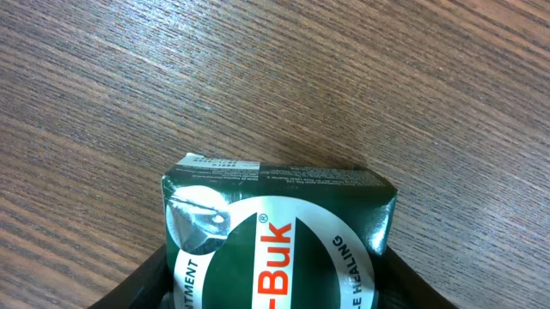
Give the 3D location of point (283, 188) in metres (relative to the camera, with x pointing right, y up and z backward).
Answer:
(0.002, -0.008, -0.068)

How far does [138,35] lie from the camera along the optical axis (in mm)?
88

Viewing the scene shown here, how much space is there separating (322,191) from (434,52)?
0.202ft

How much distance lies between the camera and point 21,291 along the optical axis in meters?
0.103

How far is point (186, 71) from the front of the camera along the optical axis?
0.090 m

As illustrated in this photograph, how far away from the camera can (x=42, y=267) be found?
10.1 centimetres

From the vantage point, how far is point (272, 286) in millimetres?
71

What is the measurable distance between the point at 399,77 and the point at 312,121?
32 mm

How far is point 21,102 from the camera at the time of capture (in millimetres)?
91

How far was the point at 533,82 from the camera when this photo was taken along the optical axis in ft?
0.300

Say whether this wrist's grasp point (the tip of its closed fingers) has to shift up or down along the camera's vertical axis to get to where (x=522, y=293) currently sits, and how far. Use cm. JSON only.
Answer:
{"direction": "down", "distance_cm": 1.8}

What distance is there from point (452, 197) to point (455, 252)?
0.070 feet

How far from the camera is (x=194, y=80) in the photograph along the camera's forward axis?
90 millimetres

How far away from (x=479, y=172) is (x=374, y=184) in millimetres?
50

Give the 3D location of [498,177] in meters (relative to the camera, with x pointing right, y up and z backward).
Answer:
(0.078, -0.008, -0.097)

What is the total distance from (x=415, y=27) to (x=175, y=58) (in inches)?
3.05

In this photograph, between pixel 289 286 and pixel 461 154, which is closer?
pixel 289 286

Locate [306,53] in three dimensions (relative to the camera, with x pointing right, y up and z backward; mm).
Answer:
(10, 33, -89)

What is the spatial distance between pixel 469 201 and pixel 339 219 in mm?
61

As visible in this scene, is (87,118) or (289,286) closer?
(289,286)

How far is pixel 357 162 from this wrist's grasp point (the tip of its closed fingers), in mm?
42

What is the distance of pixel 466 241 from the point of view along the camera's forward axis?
10.1 centimetres

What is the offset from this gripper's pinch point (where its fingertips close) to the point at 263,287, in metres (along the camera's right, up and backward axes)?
(-0.002, 0.000, 0.025)

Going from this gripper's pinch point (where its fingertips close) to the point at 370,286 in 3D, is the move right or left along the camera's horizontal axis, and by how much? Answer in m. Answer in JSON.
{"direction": "right", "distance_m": 0.024}

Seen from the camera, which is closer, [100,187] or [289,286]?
[289,286]
